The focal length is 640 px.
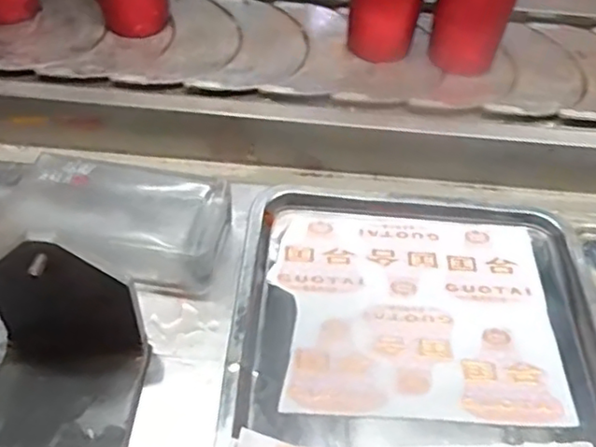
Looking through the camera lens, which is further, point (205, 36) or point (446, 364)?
point (205, 36)

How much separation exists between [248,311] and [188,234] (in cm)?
8.0

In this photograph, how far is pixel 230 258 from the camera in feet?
1.755

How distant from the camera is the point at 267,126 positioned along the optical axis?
61.1 cm

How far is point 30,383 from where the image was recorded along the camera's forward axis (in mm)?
452

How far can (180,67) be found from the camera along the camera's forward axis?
2.202ft

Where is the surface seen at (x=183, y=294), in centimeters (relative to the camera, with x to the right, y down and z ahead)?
(-9.2, 5.6, 51.7)

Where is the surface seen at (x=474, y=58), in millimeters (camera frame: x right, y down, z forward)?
(190, -178, 676)

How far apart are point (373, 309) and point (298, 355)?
7.4 centimetres

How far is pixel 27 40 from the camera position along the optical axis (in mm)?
711

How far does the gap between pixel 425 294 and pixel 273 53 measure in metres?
0.326

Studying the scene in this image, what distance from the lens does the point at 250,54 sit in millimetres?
695

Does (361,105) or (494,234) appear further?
(361,105)

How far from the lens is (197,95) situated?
632mm

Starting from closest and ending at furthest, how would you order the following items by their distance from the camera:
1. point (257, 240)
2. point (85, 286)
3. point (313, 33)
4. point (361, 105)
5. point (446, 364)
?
point (85, 286) < point (446, 364) < point (257, 240) < point (361, 105) < point (313, 33)

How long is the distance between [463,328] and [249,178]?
0.272 metres

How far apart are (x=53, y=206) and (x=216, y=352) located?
18.1cm

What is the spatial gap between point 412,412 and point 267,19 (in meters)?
0.474

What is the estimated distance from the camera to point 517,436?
0.458 metres

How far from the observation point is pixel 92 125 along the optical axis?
2.092ft

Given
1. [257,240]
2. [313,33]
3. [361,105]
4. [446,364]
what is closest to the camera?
[446,364]

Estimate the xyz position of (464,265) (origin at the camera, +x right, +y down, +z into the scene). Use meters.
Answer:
(0.142, 0.035, 0.548)

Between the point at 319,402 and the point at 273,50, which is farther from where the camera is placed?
the point at 273,50
